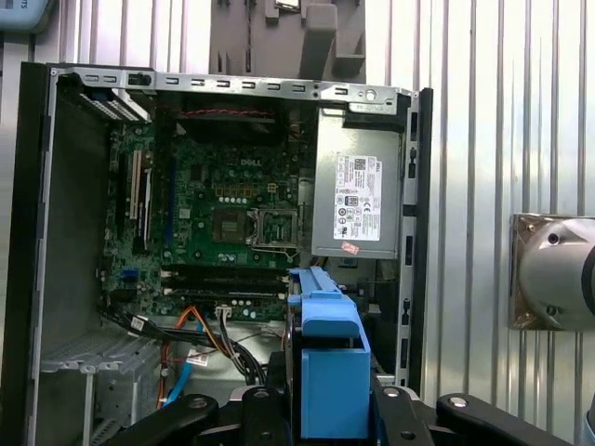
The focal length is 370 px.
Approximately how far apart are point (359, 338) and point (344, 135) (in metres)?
0.254

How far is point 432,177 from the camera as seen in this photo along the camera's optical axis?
0.506 meters

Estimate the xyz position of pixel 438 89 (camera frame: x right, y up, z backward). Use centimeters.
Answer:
(19.9, 19.2, -51.0)

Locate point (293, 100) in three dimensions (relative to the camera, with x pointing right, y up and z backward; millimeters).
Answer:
(-2, 113, -329)

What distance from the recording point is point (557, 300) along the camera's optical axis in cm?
44.8

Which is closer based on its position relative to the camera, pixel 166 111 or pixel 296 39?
pixel 166 111

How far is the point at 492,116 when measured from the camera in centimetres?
51.2

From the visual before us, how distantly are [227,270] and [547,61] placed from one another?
20.97 inches

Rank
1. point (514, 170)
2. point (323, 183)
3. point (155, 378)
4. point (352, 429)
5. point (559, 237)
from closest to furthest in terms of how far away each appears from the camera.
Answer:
point (352, 429) < point (323, 183) < point (155, 378) < point (559, 237) < point (514, 170)

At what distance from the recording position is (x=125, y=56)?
492 millimetres

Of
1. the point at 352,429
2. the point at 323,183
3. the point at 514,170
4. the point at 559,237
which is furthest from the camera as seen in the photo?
the point at 514,170

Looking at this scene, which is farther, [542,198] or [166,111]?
[542,198]

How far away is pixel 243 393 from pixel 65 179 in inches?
13.57

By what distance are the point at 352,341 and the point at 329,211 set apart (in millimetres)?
227

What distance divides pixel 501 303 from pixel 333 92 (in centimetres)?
38.3

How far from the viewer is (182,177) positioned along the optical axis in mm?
473

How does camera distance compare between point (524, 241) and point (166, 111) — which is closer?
point (166, 111)

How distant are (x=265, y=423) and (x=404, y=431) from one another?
0.115 ft

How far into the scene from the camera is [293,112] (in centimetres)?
36.3

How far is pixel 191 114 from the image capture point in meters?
0.332

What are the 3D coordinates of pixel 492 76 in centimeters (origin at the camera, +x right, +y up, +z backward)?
(27.7, 21.2, -51.4)

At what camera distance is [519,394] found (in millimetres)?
507

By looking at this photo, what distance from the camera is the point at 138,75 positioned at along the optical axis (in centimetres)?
31.5
